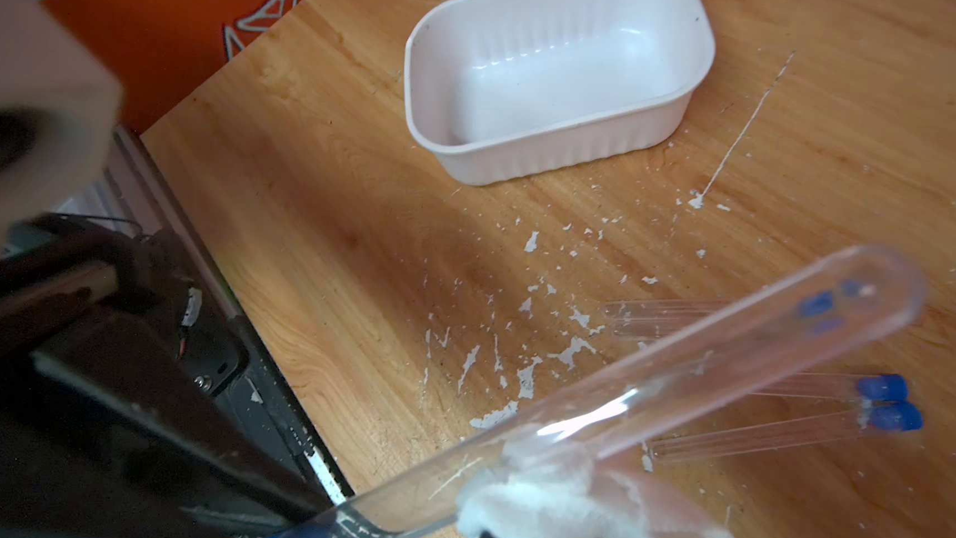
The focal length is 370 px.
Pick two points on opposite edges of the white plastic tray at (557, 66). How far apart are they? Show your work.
Physical size ≈ 24.8 cm
Edges: (405, 103), (711, 32)
Size in pixels = √((711 - 405)² + (103 - 32)²) = 314 px
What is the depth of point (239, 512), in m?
0.111
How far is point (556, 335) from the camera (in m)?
0.297
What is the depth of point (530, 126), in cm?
36.4
